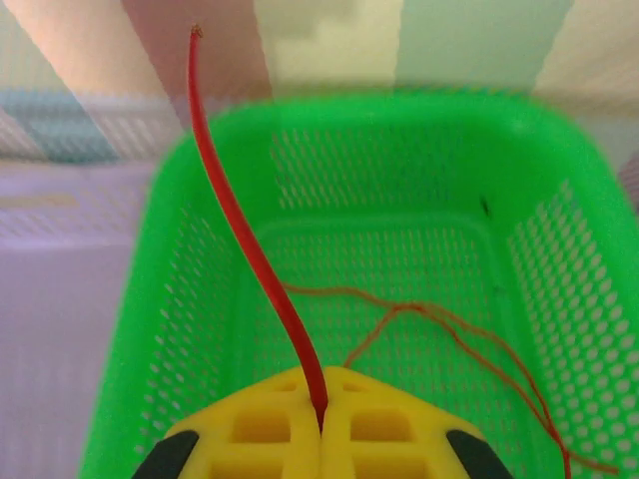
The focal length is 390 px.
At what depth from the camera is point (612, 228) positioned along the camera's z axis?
199mm

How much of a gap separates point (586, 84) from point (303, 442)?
280 millimetres

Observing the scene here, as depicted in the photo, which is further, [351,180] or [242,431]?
[351,180]

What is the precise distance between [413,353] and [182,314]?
5.98 inches

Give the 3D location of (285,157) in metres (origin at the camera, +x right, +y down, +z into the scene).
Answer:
(-0.021, -0.059, 0.277)

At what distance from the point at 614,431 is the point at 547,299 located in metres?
0.08

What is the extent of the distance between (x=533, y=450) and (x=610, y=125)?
217mm

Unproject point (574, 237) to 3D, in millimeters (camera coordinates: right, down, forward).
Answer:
(147, -2, 221)

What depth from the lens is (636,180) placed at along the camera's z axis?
302 mm

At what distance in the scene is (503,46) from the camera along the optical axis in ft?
0.75

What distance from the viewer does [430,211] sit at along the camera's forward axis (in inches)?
12.30

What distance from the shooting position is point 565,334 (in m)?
0.23

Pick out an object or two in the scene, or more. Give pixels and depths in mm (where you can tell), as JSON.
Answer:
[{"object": "red wire", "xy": [243, 233]}, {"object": "green basket", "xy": [151, 310], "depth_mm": 202}]

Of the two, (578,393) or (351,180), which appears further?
(351,180)

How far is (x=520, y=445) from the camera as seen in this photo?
0.23 meters

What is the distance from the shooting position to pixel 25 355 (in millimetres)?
291

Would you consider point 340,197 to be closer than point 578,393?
No

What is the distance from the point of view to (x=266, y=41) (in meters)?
0.25
